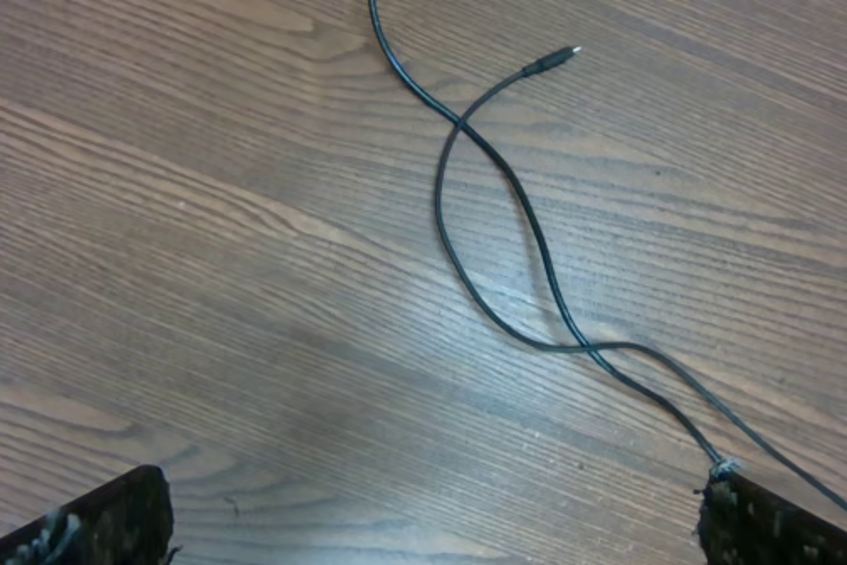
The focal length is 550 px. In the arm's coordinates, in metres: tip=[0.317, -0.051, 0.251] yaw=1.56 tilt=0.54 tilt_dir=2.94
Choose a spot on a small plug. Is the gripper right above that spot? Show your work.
Small plug: at (563, 52)
Where the gripper would land: (393, 383)
Offset right in the image ≈ 0.114 m
Offset up in the image ≈ 0.225 m
Image right, in the arm's axes = (cos(yaw), sin(yaw)) = (cos(1.56), sin(1.56)) = (0.011, 1.000)
Image up, in the arm's axes = (-sin(yaw), cos(yaw)) = (-1.000, 0.011)
Move = offset right × image right + offset up × image up = 0.114 × (0.011, 1.000) + 0.225 × (-1.000, 0.011) = (-0.224, 0.116) m
Goal = tip + move = (0.317, -0.051) + (-0.224, 0.116) = (0.093, 0.065) m
Distance to move = √((-0.224)² + 0.116²) = 0.252 m
Lined up (within 0.02 m)? 0.252 ≥ 0.02, so no
